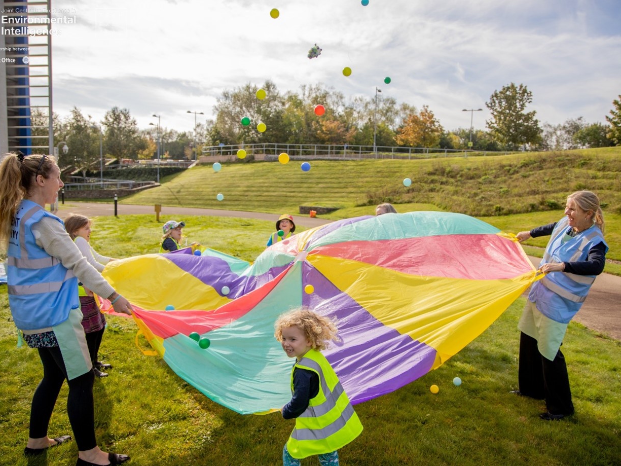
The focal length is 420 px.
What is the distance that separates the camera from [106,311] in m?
4.86

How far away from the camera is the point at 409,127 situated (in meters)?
40.9

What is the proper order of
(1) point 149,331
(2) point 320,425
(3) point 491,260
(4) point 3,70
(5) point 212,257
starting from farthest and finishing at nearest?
(4) point 3,70
(5) point 212,257
(3) point 491,260
(1) point 149,331
(2) point 320,425

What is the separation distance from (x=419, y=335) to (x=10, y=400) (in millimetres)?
3538

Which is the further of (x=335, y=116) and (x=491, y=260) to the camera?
(x=335, y=116)

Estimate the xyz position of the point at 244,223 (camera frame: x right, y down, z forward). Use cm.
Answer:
(-244, -36, 1550)

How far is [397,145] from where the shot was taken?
5291 cm

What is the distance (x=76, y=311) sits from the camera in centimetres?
270

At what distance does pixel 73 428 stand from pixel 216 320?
1.60 m

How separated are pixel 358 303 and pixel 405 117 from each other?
2382 inches

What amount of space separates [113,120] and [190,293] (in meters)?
56.0

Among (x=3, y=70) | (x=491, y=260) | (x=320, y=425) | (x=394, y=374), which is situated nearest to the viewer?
(x=320, y=425)

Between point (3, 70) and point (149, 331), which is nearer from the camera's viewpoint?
point (149, 331)

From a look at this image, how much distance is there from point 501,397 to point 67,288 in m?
3.77

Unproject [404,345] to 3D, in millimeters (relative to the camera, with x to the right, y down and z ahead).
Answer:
(776, 929, 3419)

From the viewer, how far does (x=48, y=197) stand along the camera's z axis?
275 centimetres

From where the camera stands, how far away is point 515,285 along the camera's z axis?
12.2 feet

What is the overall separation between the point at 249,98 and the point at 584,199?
48.8 metres

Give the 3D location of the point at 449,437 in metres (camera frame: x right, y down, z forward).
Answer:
(1.10, 1.62, 3.28)

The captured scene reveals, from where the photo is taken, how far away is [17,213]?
2.60 meters

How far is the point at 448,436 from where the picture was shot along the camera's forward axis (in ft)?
10.8

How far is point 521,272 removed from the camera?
3999 millimetres

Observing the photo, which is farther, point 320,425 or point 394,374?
point 394,374
